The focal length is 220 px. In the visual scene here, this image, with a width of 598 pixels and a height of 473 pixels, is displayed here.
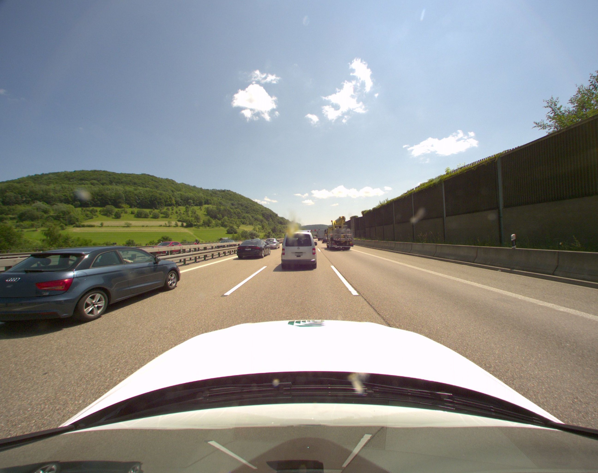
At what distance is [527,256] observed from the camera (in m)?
8.55

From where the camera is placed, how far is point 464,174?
1445 centimetres

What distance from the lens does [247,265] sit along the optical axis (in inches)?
506

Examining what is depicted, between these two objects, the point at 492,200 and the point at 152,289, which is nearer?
the point at 152,289

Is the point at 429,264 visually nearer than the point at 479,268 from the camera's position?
No

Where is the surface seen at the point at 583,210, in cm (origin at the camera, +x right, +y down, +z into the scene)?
(1042, -91, 833)

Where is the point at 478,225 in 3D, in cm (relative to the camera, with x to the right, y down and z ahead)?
(1055, -55, 1350)

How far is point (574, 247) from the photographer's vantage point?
7.30 metres

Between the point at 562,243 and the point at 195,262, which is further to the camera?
the point at 195,262

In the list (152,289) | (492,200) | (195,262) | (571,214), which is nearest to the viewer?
(152,289)

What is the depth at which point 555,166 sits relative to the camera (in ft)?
30.2

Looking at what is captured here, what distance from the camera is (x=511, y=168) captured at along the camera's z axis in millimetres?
11119

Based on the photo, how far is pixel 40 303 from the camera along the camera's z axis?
11.5 ft

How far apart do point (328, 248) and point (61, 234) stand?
69.7 m

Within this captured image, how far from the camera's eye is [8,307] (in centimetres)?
349

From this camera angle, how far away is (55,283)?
3.77 meters

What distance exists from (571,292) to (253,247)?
47.6 feet

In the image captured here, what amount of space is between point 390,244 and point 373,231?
531 inches

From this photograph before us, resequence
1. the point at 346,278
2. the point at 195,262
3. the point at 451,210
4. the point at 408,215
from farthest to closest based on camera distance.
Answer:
the point at 408,215
the point at 451,210
the point at 195,262
the point at 346,278

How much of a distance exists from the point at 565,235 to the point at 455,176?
7621 millimetres

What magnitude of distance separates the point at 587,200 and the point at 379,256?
10368mm

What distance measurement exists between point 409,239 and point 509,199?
11842mm

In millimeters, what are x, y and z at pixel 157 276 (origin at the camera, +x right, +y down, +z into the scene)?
(-4003, 1114, 6164)
